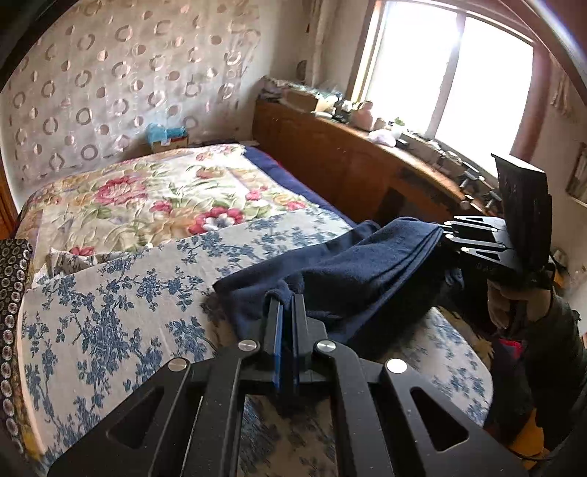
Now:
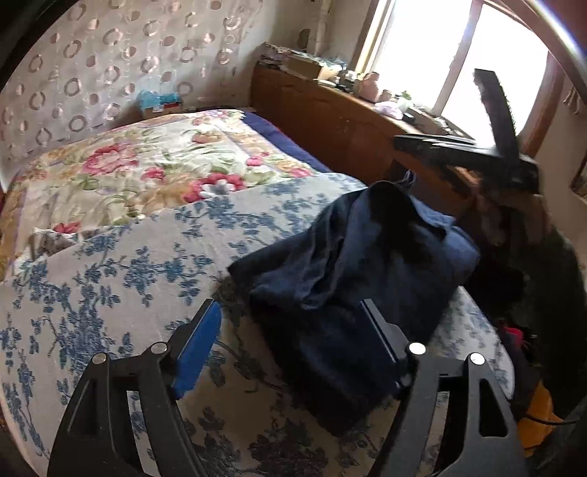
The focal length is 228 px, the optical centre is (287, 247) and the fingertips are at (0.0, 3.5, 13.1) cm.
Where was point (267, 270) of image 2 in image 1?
[241, 287]
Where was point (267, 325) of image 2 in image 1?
[238, 326]
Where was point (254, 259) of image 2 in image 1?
[230, 279]
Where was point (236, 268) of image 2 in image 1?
[218, 285]
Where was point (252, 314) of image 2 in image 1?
[229, 319]
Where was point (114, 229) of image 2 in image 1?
[129, 254]
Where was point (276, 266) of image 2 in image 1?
[248, 285]
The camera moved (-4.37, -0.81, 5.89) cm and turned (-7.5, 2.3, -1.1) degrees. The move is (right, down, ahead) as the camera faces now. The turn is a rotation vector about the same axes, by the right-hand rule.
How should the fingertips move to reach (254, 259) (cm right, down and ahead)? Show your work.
Match in image 1: (230, 279)
Lens distortion: small
Corrected for the turn = (230, 279) rotated by (7.5, -2.3, 1.1) degrees = (220, 248)
Parallax in x = 220 − 254 = -34 px
Pixels from centre = 220 − 287 = -67 px
Depth = (focal length × move right − pixels from centre × move ahead) ÷ parallax = (228 × (-4.37) − (-67) × 5.89) ÷ (-34) = (-996.36 − (-394.63)) ÷ (-34) = -601.73 ÷ (-34) = 17.7 cm
Right of the camera = (x − centre x) × depth ÷ focal length = (254 − 287) × 17.7 ÷ 228 = -2.6 cm
Down from the camera = (y − centre y) × depth ÷ focal length = (259 − 247) × 17.7 ÷ 228 = 0.9 cm
Offset = (right, down, depth) − fingertips = (-2.6, 0.9, 17.7) − (0.0, 3.5, 13.1) = (-2.6, -2.6, 4.6) cm
Between the fingers? no
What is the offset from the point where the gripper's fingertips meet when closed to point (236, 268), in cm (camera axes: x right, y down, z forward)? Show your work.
Match in image 1: (218, 285)
Lens distortion: too large to triangulate
Depth ≈ 17.9 cm
Right of the camera = (x − centre x) × depth ÷ focal length = (236 − 287) × 17.9 ÷ 228 = -4.0 cm
Down from the camera = (y − centre y) × depth ÷ focal length = (268 − 247) × 17.9 ÷ 228 = 1.6 cm
Offset = (right, down, depth) − fingertips = (-4.0, 1.6, 17.9) − (0.0, 3.5, 13.1) = (-4.0, -1.9, 4.8) cm
Between the fingers? no
